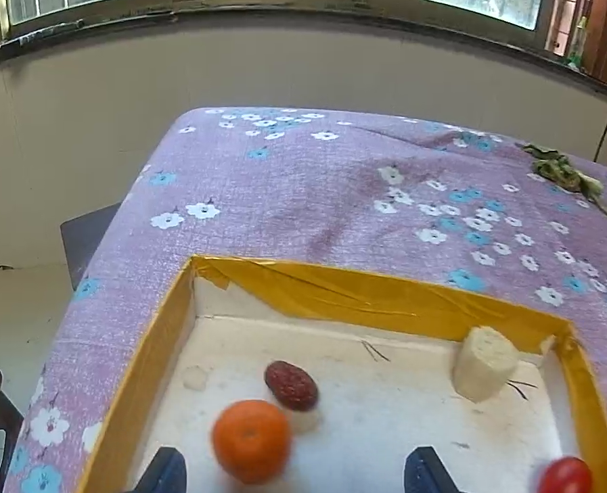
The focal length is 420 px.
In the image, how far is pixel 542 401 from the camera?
20.8 centimetres

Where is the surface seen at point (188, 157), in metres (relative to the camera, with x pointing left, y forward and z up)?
(0.116, 0.414, 0.096)

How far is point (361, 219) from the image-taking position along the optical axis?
34.3 cm

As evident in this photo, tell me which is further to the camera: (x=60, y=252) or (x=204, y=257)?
(x=60, y=252)

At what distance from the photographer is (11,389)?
3.213 feet

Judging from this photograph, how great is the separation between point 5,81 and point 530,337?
141.4cm

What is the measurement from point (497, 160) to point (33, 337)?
1.364 metres

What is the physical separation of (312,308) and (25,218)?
4.746 ft

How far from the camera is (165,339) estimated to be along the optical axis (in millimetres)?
188

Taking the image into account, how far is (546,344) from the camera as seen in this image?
0.721ft

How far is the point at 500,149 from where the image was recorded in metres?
0.521

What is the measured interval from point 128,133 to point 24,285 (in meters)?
0.732

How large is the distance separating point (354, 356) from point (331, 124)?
1.124ft

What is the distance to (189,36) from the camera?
1013 mm

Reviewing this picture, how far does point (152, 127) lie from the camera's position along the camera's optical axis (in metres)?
1.152

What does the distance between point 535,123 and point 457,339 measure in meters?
1.265

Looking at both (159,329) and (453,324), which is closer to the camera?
(159,329)

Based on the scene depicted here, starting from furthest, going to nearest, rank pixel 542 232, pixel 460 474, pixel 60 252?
pixel 60 252 → pixel 542 232 → pixel 460 474

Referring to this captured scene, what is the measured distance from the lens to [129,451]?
14.8 cm

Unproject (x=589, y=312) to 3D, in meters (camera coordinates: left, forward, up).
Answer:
(-0.233, 0.278, -0.039)

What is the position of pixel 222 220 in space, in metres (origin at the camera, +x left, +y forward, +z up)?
(0.063, 0.321, 0.022)

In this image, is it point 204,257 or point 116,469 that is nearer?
point 116,469

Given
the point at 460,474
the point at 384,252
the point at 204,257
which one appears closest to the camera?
the point at 460,474
